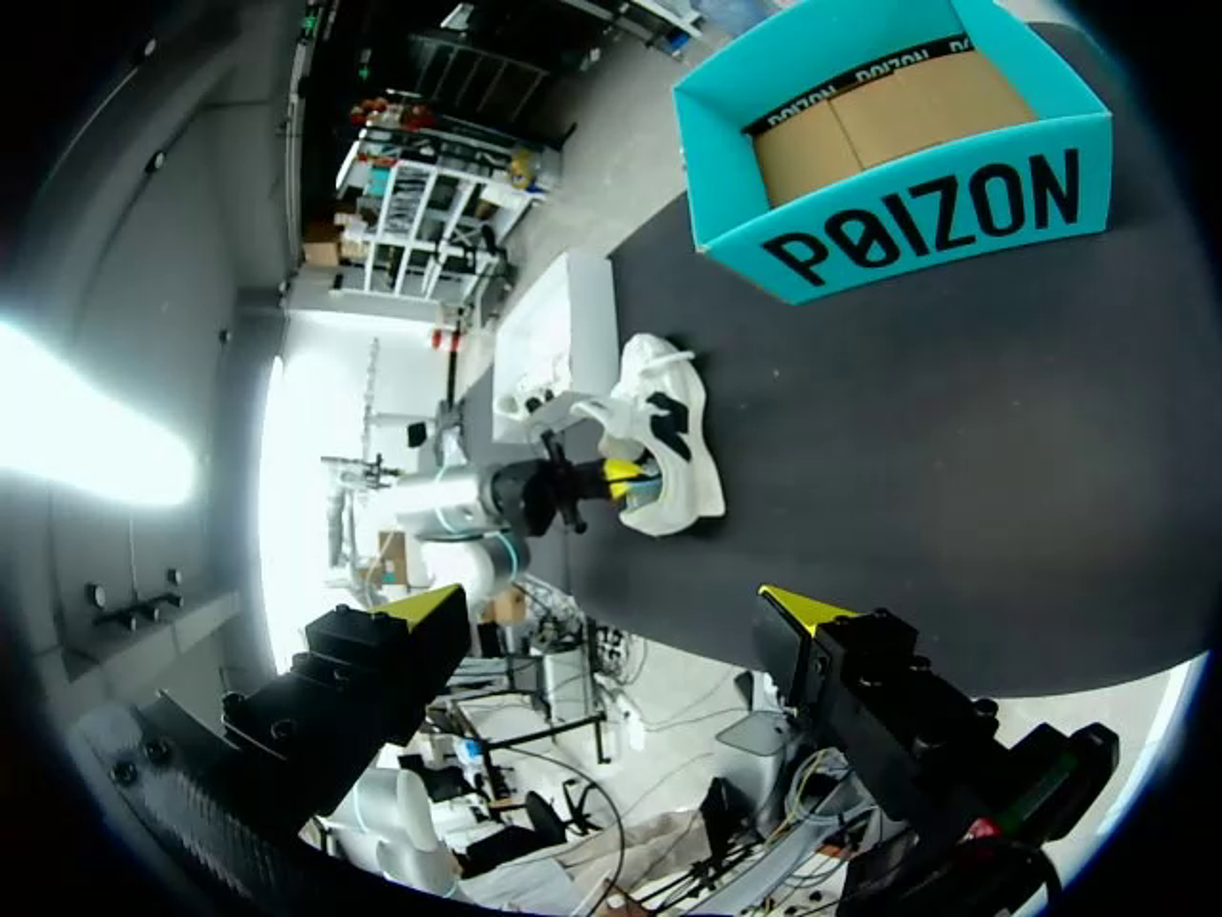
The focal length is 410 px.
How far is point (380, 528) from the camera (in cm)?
392.0
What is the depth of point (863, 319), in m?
0.34
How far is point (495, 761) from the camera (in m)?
3.11
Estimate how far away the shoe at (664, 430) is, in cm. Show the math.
Physical size ≈ 14.0 cm
Opposite edges: (602, 454), (704, 415)
Size in the image = √((704 - 602)² + (454 - 415)²) = 109 px
Distance from the camera = focal length · physical size / size in the image = 410 · 14.0 / 109 = 52.7 cm
